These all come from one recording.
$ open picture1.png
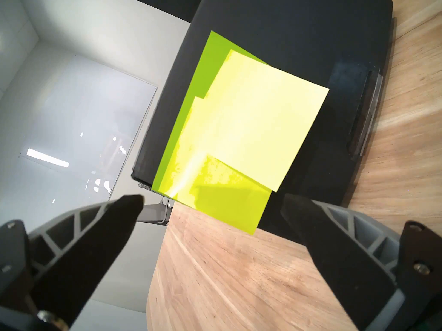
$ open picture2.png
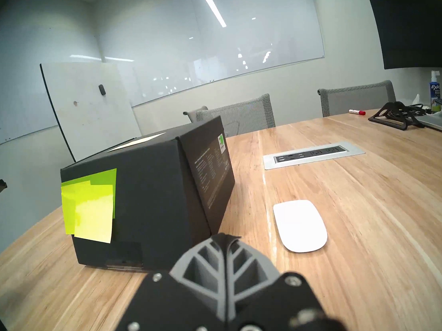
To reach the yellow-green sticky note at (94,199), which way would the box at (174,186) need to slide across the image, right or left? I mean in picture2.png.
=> left
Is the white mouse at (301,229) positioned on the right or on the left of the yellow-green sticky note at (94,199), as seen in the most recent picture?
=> right
